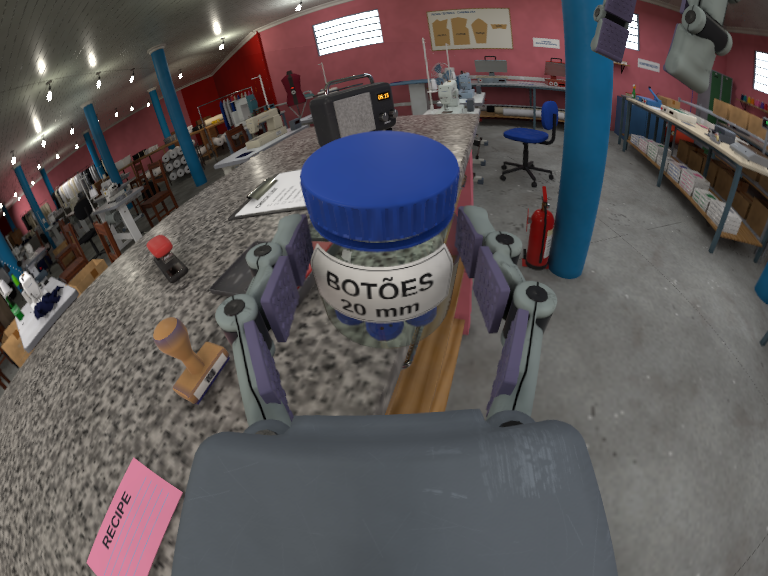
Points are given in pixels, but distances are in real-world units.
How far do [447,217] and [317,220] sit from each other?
49mm

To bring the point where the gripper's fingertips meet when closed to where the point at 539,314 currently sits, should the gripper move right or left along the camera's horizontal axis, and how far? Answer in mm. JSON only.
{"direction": "right", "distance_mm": 48}

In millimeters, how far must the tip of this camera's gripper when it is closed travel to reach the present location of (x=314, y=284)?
217

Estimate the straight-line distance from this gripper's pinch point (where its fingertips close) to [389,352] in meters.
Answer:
0.139

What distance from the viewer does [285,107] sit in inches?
251.90

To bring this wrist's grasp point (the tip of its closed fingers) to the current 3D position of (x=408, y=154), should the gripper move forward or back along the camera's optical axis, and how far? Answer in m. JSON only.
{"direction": "back", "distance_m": 0.024}

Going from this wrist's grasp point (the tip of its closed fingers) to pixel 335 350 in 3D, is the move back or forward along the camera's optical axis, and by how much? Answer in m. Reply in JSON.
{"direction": "forward", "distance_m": 0.128}

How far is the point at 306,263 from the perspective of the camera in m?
0.143

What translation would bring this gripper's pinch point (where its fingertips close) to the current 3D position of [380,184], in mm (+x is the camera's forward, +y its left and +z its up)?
(-37, 1, 15)

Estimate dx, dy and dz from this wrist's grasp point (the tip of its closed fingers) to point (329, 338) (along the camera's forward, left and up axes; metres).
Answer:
(0.140, 0.049, -0.065)

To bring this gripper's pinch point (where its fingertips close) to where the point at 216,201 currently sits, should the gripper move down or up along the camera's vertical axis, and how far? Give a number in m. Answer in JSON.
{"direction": "up", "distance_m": 0.186}

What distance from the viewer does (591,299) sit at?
157.6cm

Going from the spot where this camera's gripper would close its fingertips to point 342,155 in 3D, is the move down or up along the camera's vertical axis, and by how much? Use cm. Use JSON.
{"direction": "up", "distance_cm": 3.3}

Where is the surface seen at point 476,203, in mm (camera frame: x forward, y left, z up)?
(2621, -817, 746)

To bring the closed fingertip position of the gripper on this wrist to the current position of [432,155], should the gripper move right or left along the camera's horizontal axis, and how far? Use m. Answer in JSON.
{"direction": "right", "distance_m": 0.019}

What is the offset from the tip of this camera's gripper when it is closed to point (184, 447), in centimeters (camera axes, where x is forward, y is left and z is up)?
(6.5, 16.8, -15.4)

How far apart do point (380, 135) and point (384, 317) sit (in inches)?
3.15

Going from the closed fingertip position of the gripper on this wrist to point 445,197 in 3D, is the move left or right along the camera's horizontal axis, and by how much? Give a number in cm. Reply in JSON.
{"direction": "right", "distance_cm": 2.1}

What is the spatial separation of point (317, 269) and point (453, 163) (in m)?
0.068

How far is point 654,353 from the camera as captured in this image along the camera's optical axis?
120.2 cm
